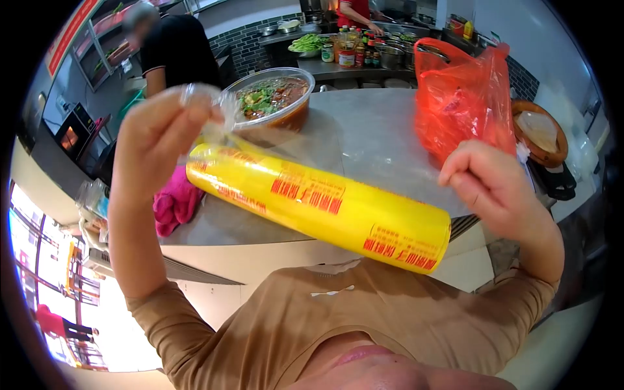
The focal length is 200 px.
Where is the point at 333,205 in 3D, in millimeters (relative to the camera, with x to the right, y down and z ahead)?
(22, 8, 223)

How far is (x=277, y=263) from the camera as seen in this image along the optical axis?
1.668 meters

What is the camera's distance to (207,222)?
1.096ft

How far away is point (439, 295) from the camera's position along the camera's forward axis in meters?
0.199

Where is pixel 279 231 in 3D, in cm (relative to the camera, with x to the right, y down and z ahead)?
(-5.4, 5.2, 30.9)

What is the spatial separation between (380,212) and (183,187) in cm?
34.1

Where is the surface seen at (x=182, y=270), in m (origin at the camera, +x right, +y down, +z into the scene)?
(-0.748, 0.407, 0.905)

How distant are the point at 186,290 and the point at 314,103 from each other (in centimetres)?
173.3

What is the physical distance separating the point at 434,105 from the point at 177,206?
541 millimetres

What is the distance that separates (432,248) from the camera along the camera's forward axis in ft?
0.614

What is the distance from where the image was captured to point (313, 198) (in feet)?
0.758

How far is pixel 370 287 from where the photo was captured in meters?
0.246

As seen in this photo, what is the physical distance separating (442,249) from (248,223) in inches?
11.37

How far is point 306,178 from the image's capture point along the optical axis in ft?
0.783

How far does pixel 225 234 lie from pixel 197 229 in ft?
0.224

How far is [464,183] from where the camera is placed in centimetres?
12.4

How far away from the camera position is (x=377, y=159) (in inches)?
13.90

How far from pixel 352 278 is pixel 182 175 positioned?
35.7cm
